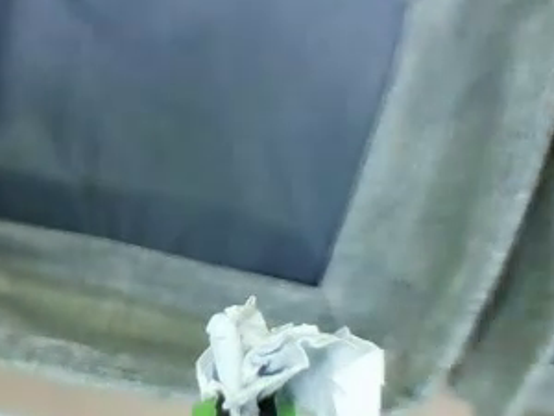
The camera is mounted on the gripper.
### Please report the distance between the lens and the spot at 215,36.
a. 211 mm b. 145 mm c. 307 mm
c

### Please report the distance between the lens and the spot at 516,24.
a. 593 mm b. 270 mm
b

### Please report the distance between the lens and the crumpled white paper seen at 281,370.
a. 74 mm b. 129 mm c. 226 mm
b

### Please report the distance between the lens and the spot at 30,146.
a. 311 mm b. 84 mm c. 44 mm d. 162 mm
a

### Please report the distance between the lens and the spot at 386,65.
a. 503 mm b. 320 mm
b

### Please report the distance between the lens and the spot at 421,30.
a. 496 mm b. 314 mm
b

